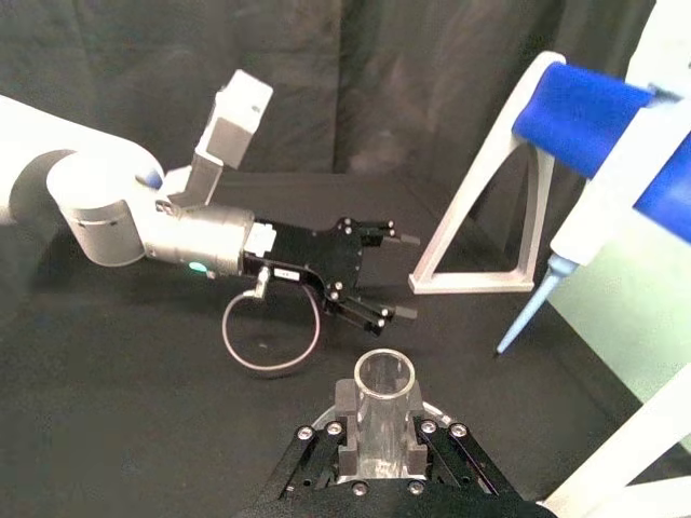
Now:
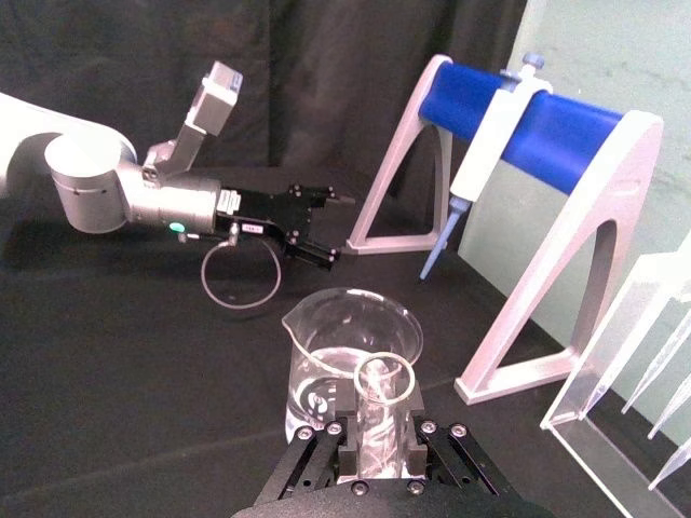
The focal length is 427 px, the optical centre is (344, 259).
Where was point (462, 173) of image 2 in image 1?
[570, 224]
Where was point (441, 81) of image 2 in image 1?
[547, 90]
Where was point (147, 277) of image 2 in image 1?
[174, 310]
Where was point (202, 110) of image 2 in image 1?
[215, 137]
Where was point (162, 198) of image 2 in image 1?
[179, 234]
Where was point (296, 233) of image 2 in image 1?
[339, 286]
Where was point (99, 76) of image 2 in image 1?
[158, 74]
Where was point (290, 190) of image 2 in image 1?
[339, 225]
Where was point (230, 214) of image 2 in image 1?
[260, 256]
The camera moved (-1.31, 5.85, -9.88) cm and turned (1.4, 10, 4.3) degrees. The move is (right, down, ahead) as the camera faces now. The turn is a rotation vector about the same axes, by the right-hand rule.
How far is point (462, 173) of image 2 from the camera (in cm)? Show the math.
Same point in image 1: (570, 224)
Lens distortion: small
Without the rotation = (570, 224) rotated by (-1.4, -10, -4.3) degrees = (479, 224)
Shift in y = 224 - 173 = 51 px
Pixels from centre = 224 - 259 = -35 px
Depth = (focal length × move down - pixels from centre × move ahead) / shift = (427 × 5.85 - (-35) × (-9.88)) / 51 = (2497.95 - 345.8) / 51 = 2152.15 / 51 = 42.2 cm
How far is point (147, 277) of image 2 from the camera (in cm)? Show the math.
Same point in image 1: (174, 310)
Lens distortion: small
Without the rotation = (174, 310) rotated by (-1.4, -10, -4.3) degrees = (85, 343)
Shift in y = 343 - 277 = 66 px
Pixels from centre = 343 - 259 = 84 px
Depth = (focal length × move down - pixels from centre × move ahead) / shift = (427 × 5.85 - 84 × (-9.88)) / 66 = (2497.95 - (-829.92)) / 66 = 3327.87 / 66 = 50.4 cm
